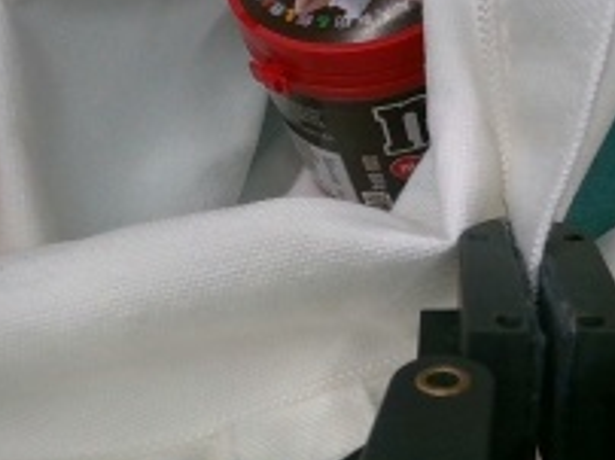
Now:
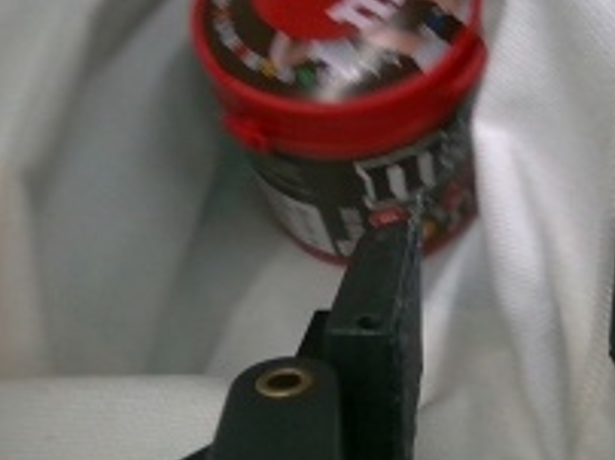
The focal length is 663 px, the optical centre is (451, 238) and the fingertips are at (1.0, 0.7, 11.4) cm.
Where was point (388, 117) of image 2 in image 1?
[399, 60]
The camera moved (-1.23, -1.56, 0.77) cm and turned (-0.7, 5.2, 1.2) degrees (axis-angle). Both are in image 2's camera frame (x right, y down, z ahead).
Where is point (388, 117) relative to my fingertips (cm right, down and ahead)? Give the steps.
Same point in image 1: (399, 60)
Lens distortion: small
Without the rotation = (399, 60) rotated by (0.7, -5.2, -1.2) degrees = (334, 51)
Shift in y = 51 − 117 = -66 px
Pixels from centre = 51 − 238 = -187 px
Depth = (focal length × move down − pixels from centre × move ahead) / shift = (663 × (-1.56) − (-187) × 0.77) / (-66) = (-1034.28 − (-143.99)) / (-66) = -890.29 / (-66) = 13.5 cm
Right of the camera = (x − centre x) × depth / focal length = (388 − 451) × 13.5 / 663 = -1.3 cm
Down from the camera = (y − centre y) × depth / focal length = (117 − 238) × 13.5 / 663 = -2.5 cm
From the fingertips = (right, down, depth) − fingertips = (-1.3, -2.5, 13.5) − (1.0, 0.7, 11.4) = (-2.3, -3.2, 2.1) cm
Would closing now pinch that exact spot? no
